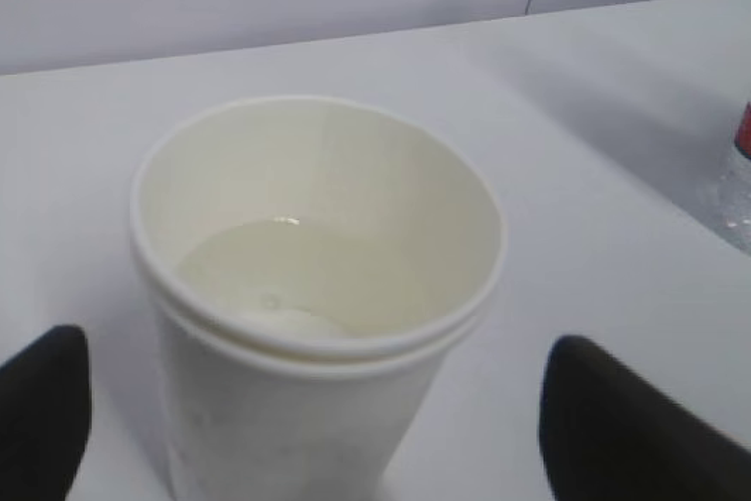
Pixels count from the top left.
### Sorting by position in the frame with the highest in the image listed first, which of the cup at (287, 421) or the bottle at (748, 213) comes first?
the bottle

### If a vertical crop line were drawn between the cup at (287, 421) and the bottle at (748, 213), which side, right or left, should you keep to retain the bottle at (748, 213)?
right

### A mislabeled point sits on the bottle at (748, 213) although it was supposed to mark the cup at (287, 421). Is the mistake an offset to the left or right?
right

